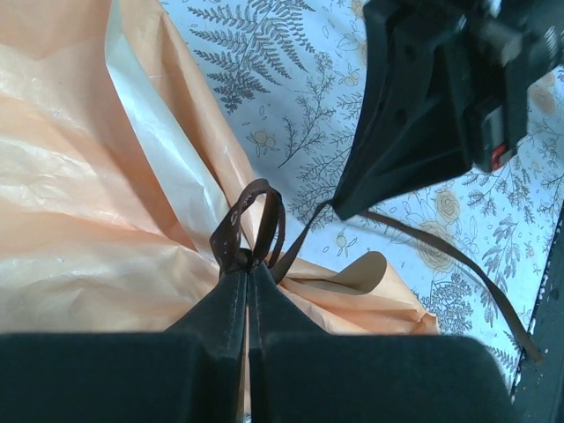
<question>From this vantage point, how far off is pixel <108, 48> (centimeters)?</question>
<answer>16.6 cm</answer>
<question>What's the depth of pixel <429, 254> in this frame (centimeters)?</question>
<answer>30.5 cm</answer>
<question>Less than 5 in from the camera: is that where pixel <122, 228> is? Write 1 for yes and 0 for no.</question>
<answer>0</answer>
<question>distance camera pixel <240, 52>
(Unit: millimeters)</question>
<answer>287 mm</answer>
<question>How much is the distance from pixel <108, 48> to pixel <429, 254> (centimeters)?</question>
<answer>26.1 cm</answer>
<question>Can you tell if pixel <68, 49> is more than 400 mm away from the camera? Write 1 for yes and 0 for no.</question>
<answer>0</answer>
